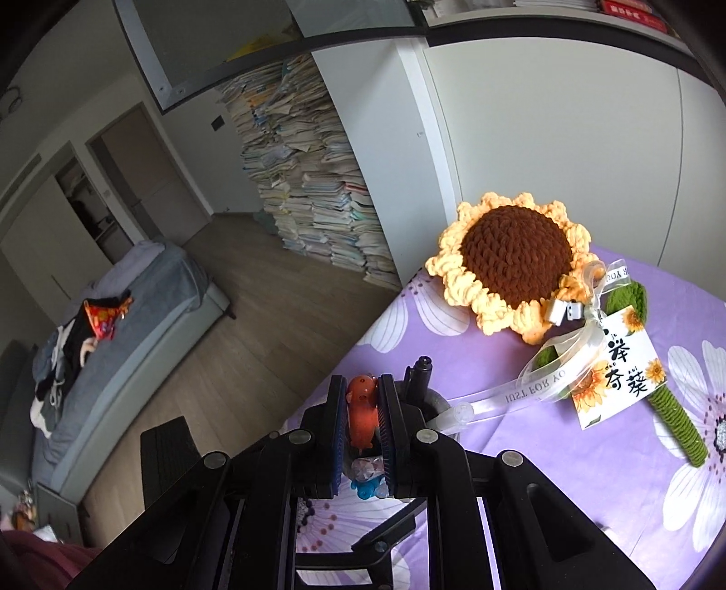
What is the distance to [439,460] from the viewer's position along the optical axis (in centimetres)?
6.6

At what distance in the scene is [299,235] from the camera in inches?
57.39

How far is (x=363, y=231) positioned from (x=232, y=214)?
2.46 metres

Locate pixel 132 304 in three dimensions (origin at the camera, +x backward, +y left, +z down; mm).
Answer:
(-1007, 1088, -29)

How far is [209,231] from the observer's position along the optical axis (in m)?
2.84

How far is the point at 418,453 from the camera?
0.07m

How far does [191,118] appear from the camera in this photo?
1.78m

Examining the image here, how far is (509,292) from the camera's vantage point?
25.2cm

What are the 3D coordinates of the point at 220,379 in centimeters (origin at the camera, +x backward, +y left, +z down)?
(-111.8, 62.9, 30.9)

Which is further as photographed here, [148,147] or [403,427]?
[148,147]

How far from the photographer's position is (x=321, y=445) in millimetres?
76

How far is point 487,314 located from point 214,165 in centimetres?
290.5

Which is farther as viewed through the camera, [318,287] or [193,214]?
[193,214]

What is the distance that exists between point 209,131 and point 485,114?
2.37 metres

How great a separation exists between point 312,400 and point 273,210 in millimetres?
1363

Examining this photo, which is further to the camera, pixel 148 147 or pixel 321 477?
pixel 148 147

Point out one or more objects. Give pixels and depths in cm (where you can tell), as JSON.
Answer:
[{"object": "crocheted sunflower", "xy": [513, 259], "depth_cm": 24.4}, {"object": "printed card", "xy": [617, 368]}]

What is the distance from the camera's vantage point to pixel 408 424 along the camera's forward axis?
86 mm
